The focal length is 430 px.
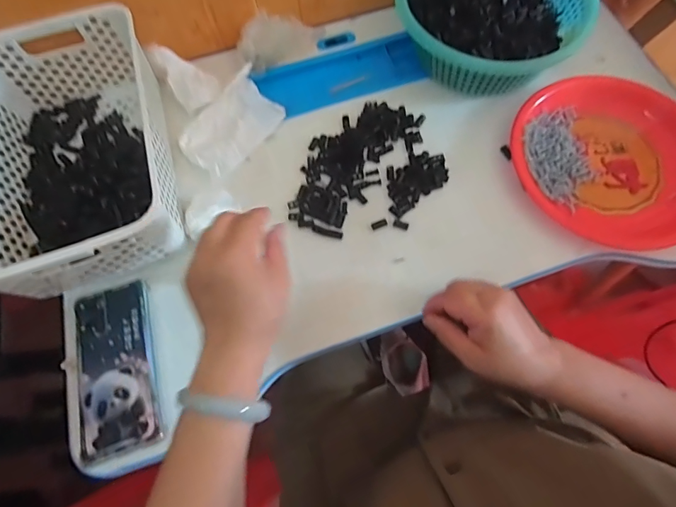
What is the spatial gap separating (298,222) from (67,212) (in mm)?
266

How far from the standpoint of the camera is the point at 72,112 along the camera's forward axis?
0.589 m

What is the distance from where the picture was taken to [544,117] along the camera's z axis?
1.712 ft

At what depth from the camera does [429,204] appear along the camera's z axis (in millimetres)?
496

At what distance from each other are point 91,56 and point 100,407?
0.431 metres

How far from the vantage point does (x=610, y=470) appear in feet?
0.924

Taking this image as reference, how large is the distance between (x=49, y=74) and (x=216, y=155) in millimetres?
260

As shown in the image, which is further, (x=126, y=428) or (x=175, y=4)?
(x=175, y=4)

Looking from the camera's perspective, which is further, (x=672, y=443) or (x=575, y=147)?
(x=575, y=147)

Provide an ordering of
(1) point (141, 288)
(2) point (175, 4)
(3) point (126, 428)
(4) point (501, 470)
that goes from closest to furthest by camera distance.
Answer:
(4) point (501, 470) < (3) point (126, 428) < (1) point (141, 288) < (2) point (175, 4)

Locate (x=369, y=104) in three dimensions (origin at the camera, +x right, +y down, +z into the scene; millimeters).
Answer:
(43, -202, 552)

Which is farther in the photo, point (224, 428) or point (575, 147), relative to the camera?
point (575, 147)

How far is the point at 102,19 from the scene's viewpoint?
1.674 feet

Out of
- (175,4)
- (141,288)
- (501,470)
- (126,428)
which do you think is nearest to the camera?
(501,470)

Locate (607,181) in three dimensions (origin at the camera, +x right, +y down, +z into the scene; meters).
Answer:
(0.329, -0.089, 0.496)

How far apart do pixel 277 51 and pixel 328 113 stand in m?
0.116

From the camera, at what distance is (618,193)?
49.2cm

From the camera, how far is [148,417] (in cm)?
43.8

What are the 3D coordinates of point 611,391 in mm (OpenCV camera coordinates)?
(237, 116, 371)

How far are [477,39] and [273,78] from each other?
29.5cm

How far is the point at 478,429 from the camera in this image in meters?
0.413

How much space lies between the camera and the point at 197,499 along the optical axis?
12.66 inches

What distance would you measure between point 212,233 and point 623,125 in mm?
522
